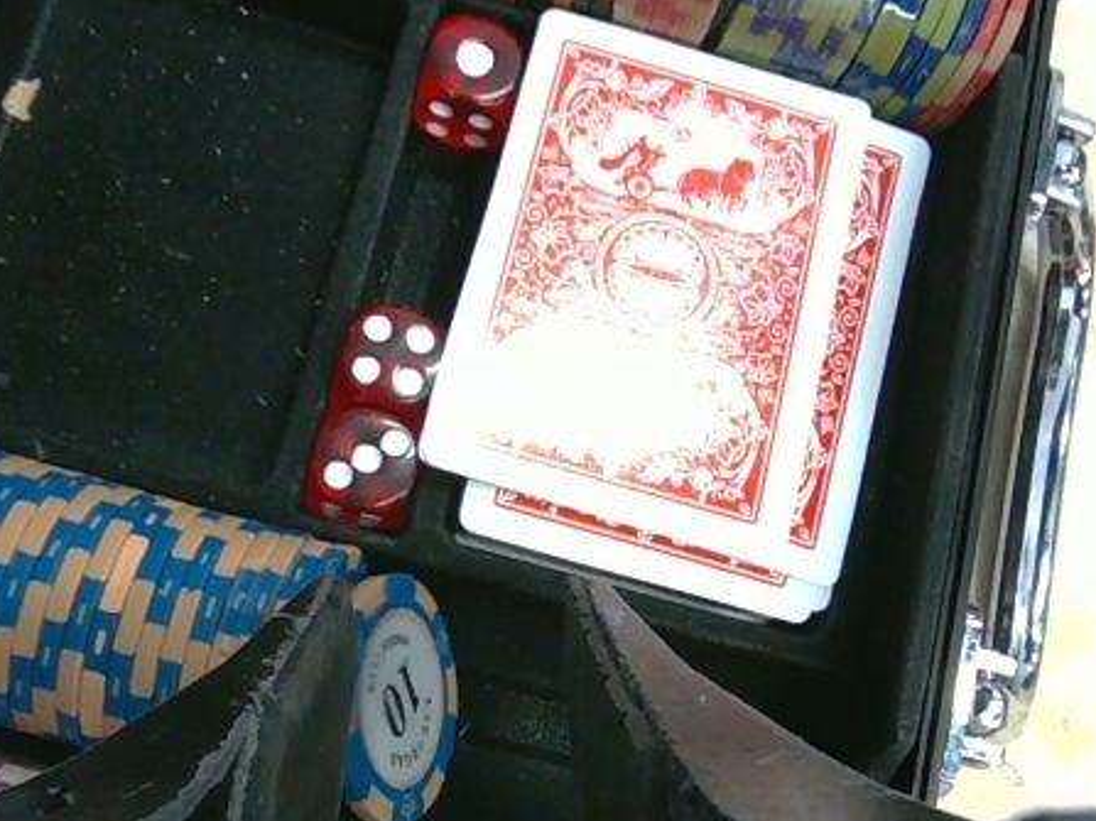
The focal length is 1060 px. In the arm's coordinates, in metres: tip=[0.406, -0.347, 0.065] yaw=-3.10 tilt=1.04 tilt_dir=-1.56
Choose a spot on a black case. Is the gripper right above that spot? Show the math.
Black case: at (64, 285)
Going straight down, the gripper lands at: (446, 611)
Error right in the picture ≈ -0.069 m
Error up in the picture ≈ 0.059 m
Picture right, in the arm's axes = (cos(yaw), sin(yaw)) = (cos(-3.10), sin(-3.10)) = (-0.999, -0.042)
Picture up, in the arm's axes = (-sin(yaw), cos(yaw)) = (0.042, -0.999)
Move = error right × picture right + error up × picture up = -0.069 × (-0.999, -0.042) + 0.059 × (0.042, -0.999) = (0.071, -0.056) m
Target = tip + move = (0.406, -0.347) + (0.071, -0.056) = (0.477, -0.403) m
Length of the move = √(0.071² + (-0.056)²) = 0.090 m
Lined up (within 0.02 m)? 0.090 ≥ 0.02, so no
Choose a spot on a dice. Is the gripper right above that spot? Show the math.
Dice: at (476, 50)
Going straight down, the gripper lands at: (446, 611)
Error right in the picture ≈ 0.005 m
Error up in the picture ≈ 0.100 m
Picture right, in the arm's axes = (cos(yaw), sin(yaw)) = (cos(-3.10), sin(-3.10)) = (-0.999, -0.042)
Picture up, in the arm's axes = (-sin(yaw), cos(yaw)) = (0.042, -0.999)
Move = error right × picture right + error up × picture up = 0.005 × (-0.999, -0.042) + 0.100 × (0.042, -0.999) = (-0.001, -0.100) m
Target = tip + move = (0.406, -0.347) + (-0.001, -0.100) = (0.405, -0.447) m
Length of the move = √((-0.001)² + (-0.100)²) = 0.100 m
Lined up (within 0.02 m)? 0.100 ≥ 0.02, so no
